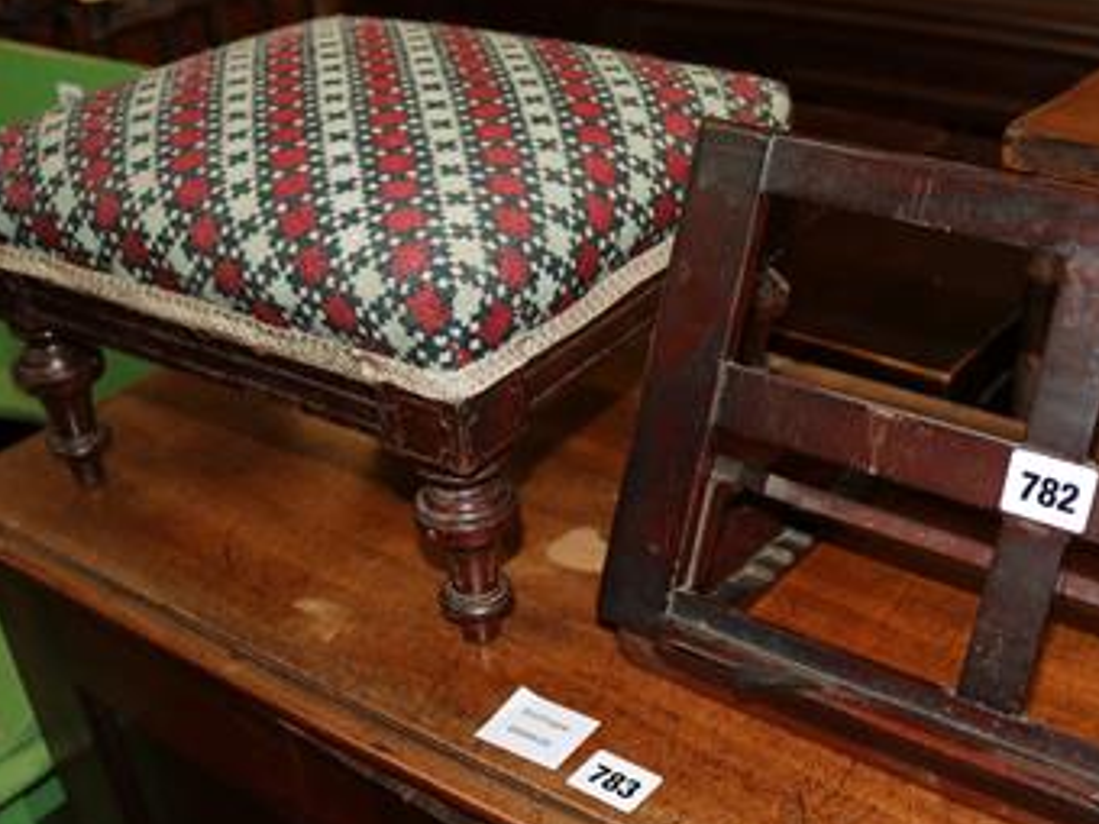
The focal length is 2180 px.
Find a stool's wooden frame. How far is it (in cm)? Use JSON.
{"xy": [379, 412], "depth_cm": 102.3}
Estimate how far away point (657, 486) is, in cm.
102.4
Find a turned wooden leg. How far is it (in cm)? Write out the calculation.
Position in the image: (470, 547)
Edges: (463, 479), (483, 641)
Size in pixels = √((483 − 463)² + (641 − 479)²) = 163 px
Actual size ≈ 7.8 cm
Distance from the camera = focal length × actual size / size in pixels = 2180 × 7.8 / 163 = 104.3 cm
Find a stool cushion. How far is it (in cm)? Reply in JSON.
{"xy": [366, 192], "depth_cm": 101.3}
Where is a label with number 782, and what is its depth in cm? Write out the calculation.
Position in the image: (1048, 489)
Edges: (1010, 476), (1090, 505)
Size in pixels = √((1090 − 1010)² + (505 − 476)²) = 85 px
Actual size ≈ 3.6 cm
Distance from the camera = focal length × actual size / size in pixels = 2180 × 3.6 / 85 = 92.3 cm
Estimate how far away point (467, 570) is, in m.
1.068
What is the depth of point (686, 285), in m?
0.995
